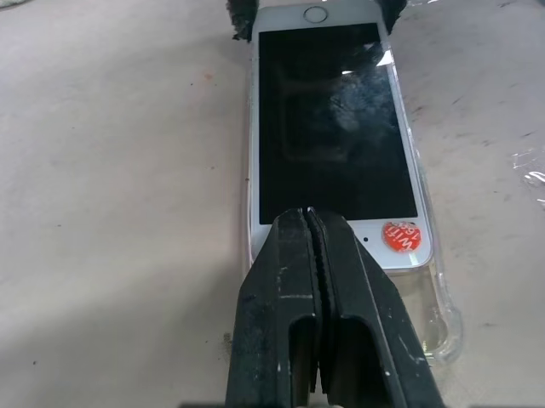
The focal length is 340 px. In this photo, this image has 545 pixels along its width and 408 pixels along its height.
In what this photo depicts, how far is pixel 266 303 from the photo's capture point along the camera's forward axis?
0.060 meters

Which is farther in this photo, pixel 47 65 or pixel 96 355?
pixel 47 65

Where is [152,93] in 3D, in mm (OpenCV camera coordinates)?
(-53, -49, 146)

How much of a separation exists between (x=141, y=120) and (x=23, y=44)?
9.5 centimetres

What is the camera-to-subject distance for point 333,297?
0.060 m

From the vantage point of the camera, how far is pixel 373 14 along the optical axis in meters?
0.138

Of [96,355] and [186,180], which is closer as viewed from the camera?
[96,355]

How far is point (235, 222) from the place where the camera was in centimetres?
11.2

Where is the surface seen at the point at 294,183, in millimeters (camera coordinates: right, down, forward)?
(7, -7, 109)

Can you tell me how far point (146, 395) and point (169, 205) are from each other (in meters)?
0.059

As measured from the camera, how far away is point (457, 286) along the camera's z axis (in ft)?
0.319

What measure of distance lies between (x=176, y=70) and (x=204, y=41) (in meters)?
0.023

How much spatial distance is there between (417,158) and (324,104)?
0.039 m

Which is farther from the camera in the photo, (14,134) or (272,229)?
(14,134)

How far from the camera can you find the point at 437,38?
14.8 centimetres

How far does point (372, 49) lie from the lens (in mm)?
130

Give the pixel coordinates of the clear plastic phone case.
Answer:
(438, 319)

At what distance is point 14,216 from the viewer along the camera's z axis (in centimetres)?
11.9
